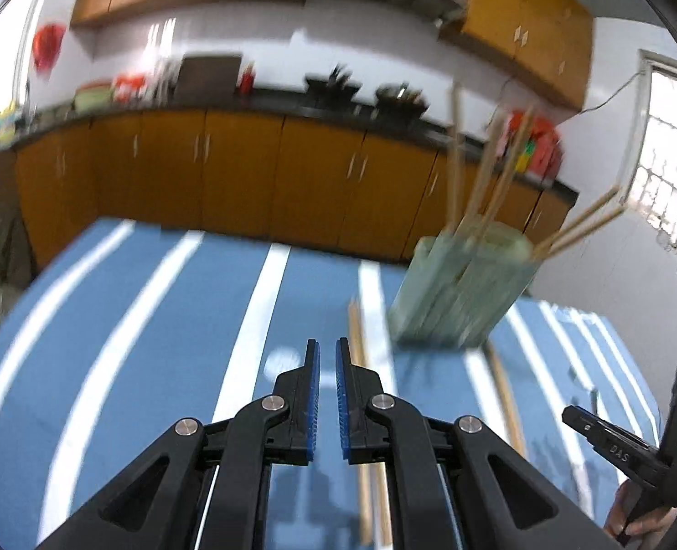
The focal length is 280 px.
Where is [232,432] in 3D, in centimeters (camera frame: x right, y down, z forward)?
(-2.8, 4.2, 6.2)

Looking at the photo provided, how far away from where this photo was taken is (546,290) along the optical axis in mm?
1644

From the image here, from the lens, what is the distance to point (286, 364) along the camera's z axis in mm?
252

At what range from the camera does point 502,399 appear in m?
0.261

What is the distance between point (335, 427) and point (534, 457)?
228 mm

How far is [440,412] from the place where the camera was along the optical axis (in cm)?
24.1

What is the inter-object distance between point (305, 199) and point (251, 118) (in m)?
0.484

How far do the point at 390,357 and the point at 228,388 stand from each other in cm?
16.7

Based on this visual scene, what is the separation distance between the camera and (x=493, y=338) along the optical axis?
1.152ft

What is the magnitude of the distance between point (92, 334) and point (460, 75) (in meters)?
2.163

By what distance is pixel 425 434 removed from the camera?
6.4cm

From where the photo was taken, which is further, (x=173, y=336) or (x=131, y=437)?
(x=173, y=336)

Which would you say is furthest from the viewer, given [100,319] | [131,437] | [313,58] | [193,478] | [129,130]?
[313,58]

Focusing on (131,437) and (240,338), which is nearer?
(131,437)

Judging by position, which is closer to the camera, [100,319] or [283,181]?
[100,319]

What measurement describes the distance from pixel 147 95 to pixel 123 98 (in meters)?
0.168

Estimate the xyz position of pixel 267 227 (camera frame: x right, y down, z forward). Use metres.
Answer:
(-0.373, -0.253, 1.435)

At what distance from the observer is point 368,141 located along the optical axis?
1.200 metres

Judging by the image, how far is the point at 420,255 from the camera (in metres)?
0.266

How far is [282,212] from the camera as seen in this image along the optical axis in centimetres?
139.3

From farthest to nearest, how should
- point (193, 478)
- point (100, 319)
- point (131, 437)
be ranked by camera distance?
point (100, 319) > point (131, 437) > point (193, 478)

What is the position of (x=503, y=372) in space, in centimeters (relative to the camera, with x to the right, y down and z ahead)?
(21.2, 12.4, 29.9)

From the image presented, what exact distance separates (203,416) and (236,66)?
185.7 cm
